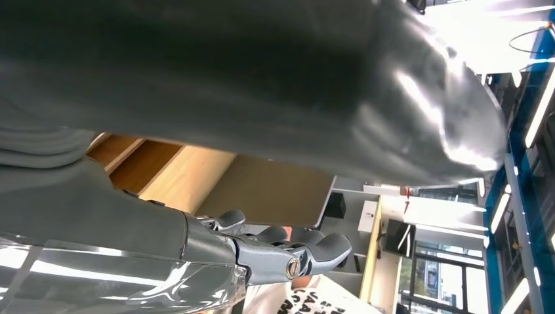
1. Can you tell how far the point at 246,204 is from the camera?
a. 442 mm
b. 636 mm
a
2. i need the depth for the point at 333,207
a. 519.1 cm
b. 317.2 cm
b
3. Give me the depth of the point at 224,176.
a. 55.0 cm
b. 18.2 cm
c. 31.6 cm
a
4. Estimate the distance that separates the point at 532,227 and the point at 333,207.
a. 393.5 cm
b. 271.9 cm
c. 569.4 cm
b
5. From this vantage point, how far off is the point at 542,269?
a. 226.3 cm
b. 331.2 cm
b
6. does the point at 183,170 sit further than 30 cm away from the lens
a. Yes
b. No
a
